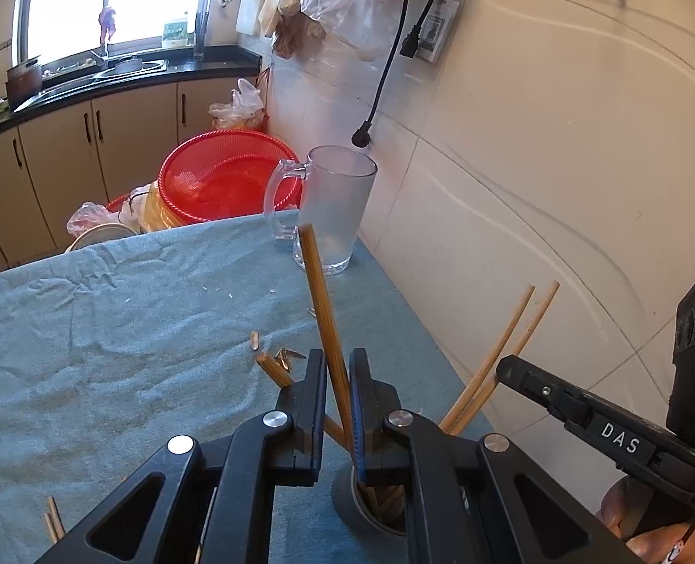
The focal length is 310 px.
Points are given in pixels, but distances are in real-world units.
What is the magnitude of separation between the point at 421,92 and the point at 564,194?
281mm

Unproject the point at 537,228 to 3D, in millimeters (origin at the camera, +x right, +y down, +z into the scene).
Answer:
(238, -66, 328)

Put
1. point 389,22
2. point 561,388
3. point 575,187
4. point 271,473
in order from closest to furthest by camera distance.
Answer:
1. point 271,473
2. point 561,388
3. point 575,187
4. point 389,22

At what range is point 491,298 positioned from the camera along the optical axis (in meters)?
0.418

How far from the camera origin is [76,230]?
0.539 metres

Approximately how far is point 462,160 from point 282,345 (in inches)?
13.79

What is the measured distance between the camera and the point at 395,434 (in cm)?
7.0

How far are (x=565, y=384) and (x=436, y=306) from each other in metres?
0.396

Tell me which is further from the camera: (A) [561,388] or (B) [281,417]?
(A) [561,388]

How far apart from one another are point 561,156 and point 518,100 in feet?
0.298

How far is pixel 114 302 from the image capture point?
0.950 feet

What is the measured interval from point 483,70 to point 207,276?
458 millimetres

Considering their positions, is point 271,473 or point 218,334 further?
point 218,334

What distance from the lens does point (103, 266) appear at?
316 millimetres

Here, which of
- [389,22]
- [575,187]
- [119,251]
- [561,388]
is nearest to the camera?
[561,388]

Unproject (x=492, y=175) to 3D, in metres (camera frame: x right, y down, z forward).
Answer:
(0.197, -0.143, 0.366)

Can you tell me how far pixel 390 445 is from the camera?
69 millimetres

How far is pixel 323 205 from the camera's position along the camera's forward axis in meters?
0.338

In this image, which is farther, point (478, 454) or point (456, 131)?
point (456, 131)

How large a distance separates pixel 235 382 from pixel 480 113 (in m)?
0.446

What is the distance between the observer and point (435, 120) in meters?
0.420

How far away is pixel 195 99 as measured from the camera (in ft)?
3.157

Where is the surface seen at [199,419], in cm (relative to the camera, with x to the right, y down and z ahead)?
(-13.6, 12.8, 24.1)
